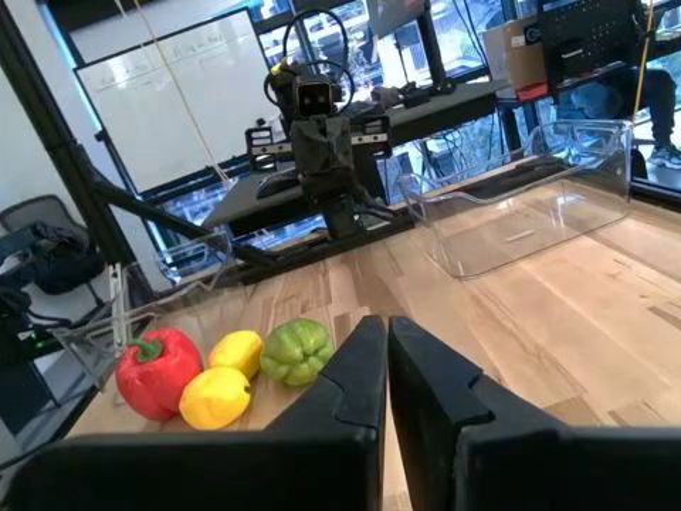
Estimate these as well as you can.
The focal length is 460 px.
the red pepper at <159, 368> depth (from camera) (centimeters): 43
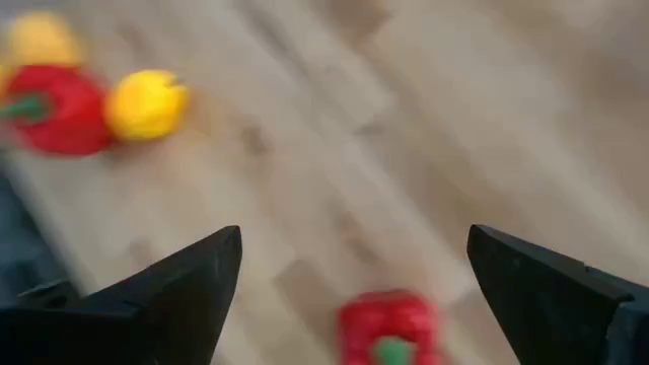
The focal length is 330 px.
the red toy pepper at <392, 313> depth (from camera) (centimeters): 19
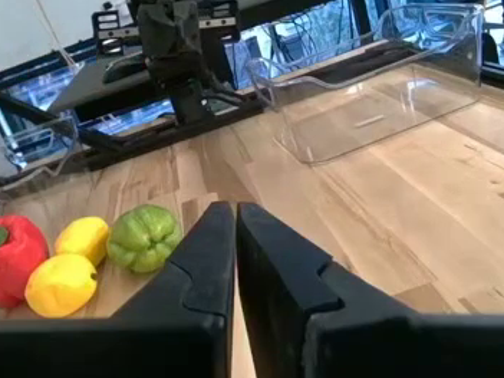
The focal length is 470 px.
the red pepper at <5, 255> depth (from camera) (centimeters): 43
